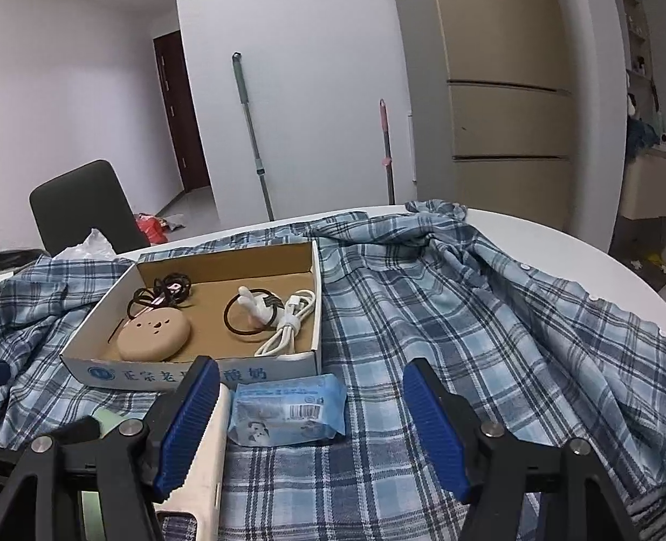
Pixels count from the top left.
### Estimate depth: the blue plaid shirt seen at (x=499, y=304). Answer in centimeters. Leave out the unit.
27.1

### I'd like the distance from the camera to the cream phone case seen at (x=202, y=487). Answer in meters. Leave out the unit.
0.149

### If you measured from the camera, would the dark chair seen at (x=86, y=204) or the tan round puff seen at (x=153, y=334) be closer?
tan round puff

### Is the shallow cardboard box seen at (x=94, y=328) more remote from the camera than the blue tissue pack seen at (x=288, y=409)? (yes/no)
yes

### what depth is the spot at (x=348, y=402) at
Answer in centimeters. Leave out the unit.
22.0

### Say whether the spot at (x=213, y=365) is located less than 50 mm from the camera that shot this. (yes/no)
no

